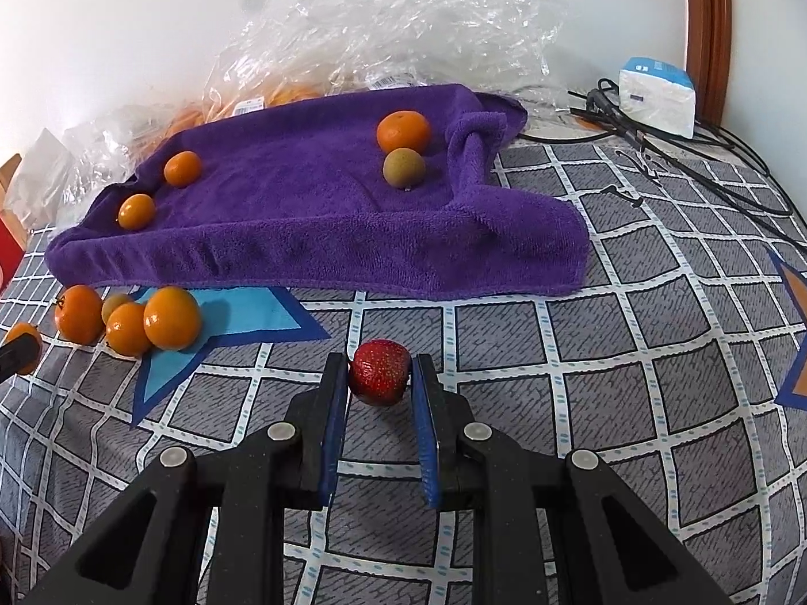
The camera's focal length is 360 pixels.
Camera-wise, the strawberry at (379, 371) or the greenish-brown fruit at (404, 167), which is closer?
the strawberry

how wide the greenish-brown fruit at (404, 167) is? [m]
0.027 meters

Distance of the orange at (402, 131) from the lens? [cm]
24.2 centimeters

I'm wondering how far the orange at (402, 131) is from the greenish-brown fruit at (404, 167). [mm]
46 millimeters

